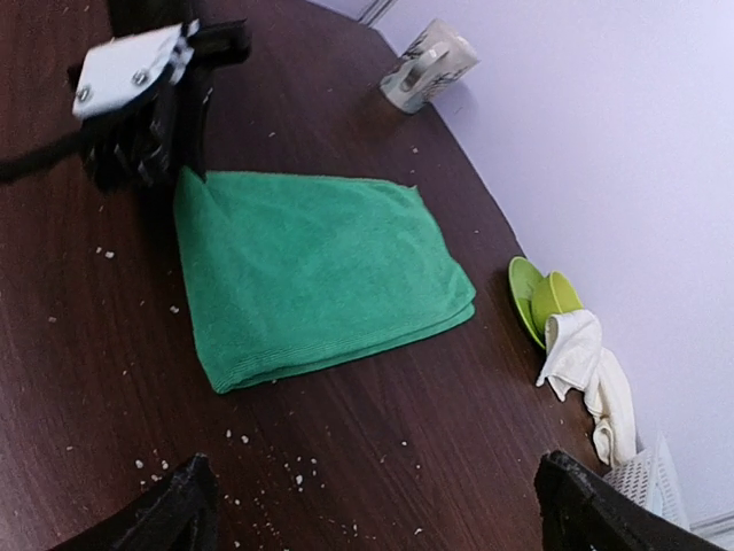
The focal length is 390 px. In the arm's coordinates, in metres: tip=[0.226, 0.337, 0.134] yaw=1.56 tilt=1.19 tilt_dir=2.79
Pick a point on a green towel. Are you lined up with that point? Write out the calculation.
Green towel: at (314, 272)
Going straight down, the gripper lands at: (225, 495)
Gap right in the picture ~ 0.034 m
Gap up in the picture ~ 0.151 m
Picture right, in the arm's axes = (cos(yaw), sin(yaw)) = (cos(1.56), sin(1.56)) = (0.011, 1.000)
Picture up, in the arm's axes = (-sin(yaw), cos(yaw)) = (-1.000, 0.011)
Move = gap right * picture right + gap up * picture up = 0.034 * (0.011, 1.000) + 0.151 * (-1.000, 0.011) = (-0.151, 0.036) m
Target = tip + move = (0.226, 0.337) + (-0.151, 0.036) = (0.075, 0.373) m
Length of the move = sqrt((-0.151)**2 + 0.036**2) = 0.155 m
Lined up (within 0.02 m)? 0.155 >= 0.02, so no
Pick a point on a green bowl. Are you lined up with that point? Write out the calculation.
Green bowl: at (554, 297)
Going straight down, the gripper lands at: (225, 495)
Gap right in the picture ~ 0.346 m
Gap up in the picture ~ 0.235 m
Picture right, in the arm's axes = (cos(yaw), sin(yaw)) = (cos(1.56), sin(1.56)) = (0.011, 1.000)
Picture up, in the arm's axes = (-sin(yaw), cos(yaw)) = (-1.000, 0.011)
Move = gap right * picture right + gap up * picture up = 0.346 * (0.011, 1.000) + 0.235 * (-1.000, 0.011) = (-0.231, 0.349) m
Target = tip + move = (0.226, 0.337) + (-0.231, 0.349) = (-0.005, 0.686) m
Length of the move = sqrt((-0.231)**2 + 0.349**2) = 0.419 m
Lined up (within 0.02 m)? 0.419 >= 0.02, so no
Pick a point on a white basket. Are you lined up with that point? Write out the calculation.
White basket: at (646, 479)
Going straight down, the gripper lands at: (225, 495)
Gap right in the picture ~ 0.442 m
Gap up in the picture ~ -0.004 m
Picture right, in the arm's axes = (cos(yaw), sin(yaw)) = (cos(1.56), sin(1.56)) = (0.011, 1.000)
Picture up, in the arm's axes = (-sin(yaw), cos(yaw)) = (-1.000, 0.011)
Move = gap right * picture right + gap up * picture up = 0.442 * (0.011, 1.000) + (-0.004) * (-1.000, 0.011) = (0.009, 0.442) m
Target = tip + move = (0.226, 0.337) + (0.009, 0.442) = (0.235, 0.779) m
Length of the move = sqrt(0.009**2 + 0.442**2) = 0.442 m
Lined up (within 0.02 m)? 0.442 >= 0.02, so no
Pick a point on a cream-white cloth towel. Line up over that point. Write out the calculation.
Cream-white cloth towel: at (579, 364)
Going straight down, the gripper lands at: (225, 495)
Gap right in the picture ~ 0.398 m
Gap up in the picture ~ 0.159 m
Picture right, in the arm's axes = (cos(yaw), sin(yaw)) = (cos(1.56), sin(1.56)) = (0.011, 1.000)
Picture up, in the arm's axes = (-sin(yaw), cos(yaw)) = (-1.000, 0.011)
Move = gap right * picture right + gap up * picture up = 0.398 * (0.011, 1.000) + 0.159 * (-1.000, 0.011) = (-0.155, 0.400) m
Target = tip + move = (0.226, 0.337) + (-0.155, 0.400) = (0.071, 0.737) m
Length of the move = sqrt((-0.155)**2 + 0.400**2) = 0.429 m
Lined up already (within 0.02 m)? 0.429 >= 0.02, so no
